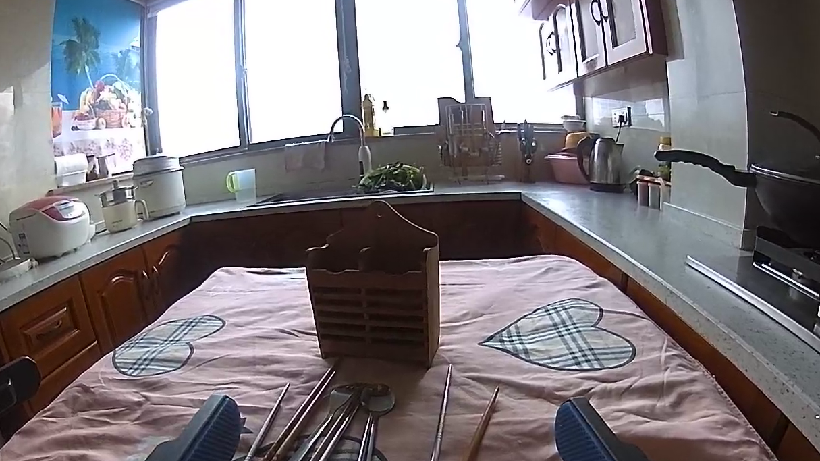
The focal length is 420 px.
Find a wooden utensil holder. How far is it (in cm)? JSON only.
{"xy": [372, 280], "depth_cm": 46.4}
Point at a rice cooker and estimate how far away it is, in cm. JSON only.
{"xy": [50, 225], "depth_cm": 104.9}
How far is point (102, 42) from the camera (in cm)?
165.1
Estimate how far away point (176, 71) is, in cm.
218.9
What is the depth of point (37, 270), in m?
0.970
